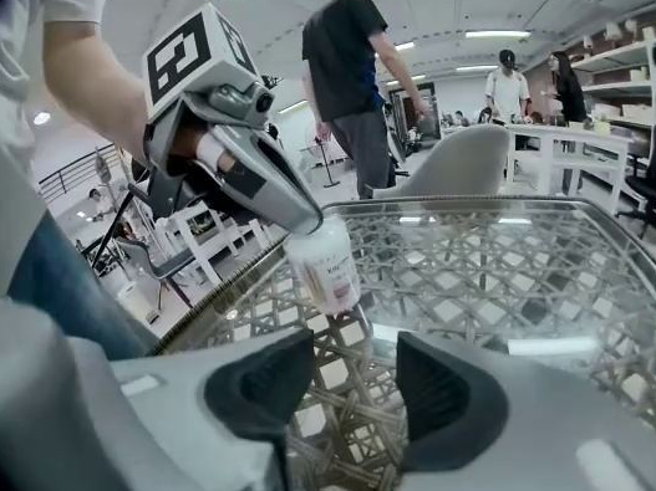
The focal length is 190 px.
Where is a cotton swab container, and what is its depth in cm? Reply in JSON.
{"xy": [326, 274], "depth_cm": 15.0}
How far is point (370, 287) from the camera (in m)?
0.213
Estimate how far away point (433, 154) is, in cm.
39.6
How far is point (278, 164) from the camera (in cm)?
15.8
